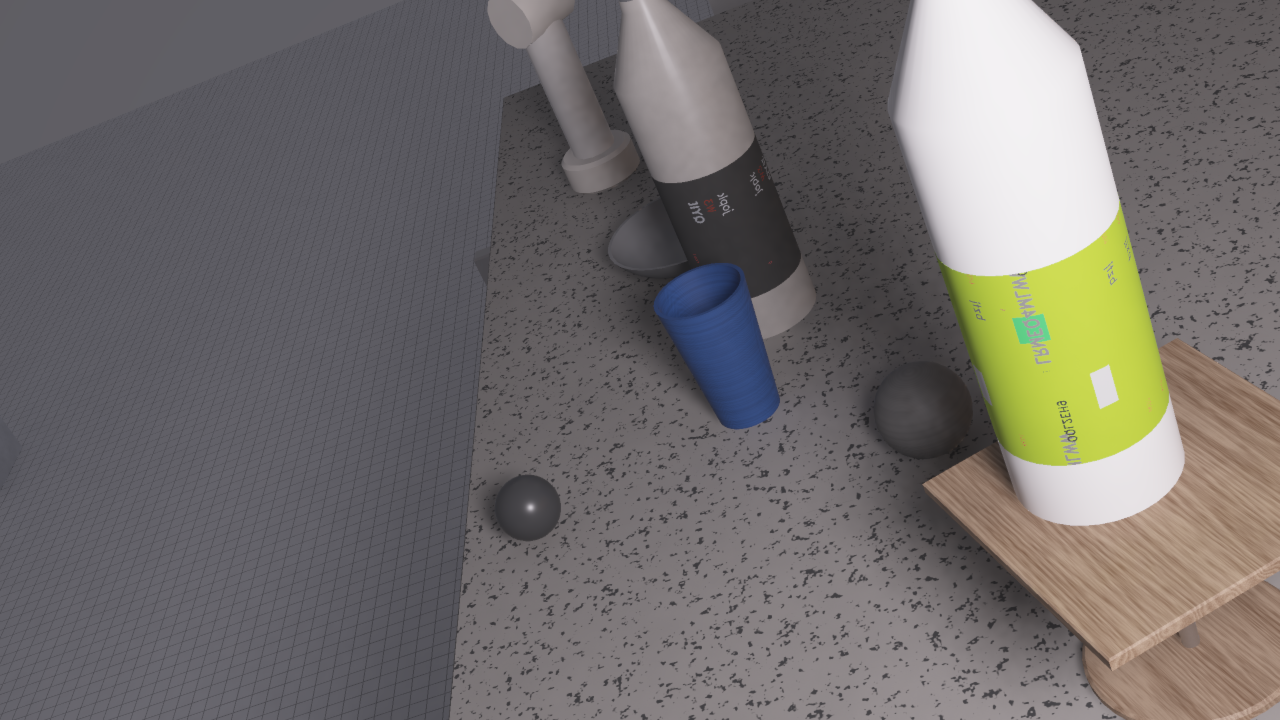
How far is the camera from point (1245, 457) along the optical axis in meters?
0.797

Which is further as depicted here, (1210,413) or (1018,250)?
(1210,413)

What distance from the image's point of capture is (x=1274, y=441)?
2.619ft

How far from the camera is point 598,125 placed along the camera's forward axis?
1.628m

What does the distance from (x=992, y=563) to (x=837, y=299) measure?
0.367 meters

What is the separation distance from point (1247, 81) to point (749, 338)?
0.512m

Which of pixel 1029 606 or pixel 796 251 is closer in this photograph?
pixel 1029 606

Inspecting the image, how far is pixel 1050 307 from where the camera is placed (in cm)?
72.9

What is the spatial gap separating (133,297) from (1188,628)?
12.858 feet

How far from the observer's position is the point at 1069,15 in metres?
1.569

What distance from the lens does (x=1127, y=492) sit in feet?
2.581

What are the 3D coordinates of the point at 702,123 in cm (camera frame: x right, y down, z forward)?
(4.7, -17.8, 119.8)

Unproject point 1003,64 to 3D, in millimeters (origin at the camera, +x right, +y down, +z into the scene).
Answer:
(154, -126, 677)

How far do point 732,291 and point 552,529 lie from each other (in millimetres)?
223

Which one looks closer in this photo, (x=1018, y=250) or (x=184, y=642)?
(x=1018, y=250)

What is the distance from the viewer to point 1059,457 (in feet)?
2.556

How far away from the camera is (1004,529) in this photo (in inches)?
32.31
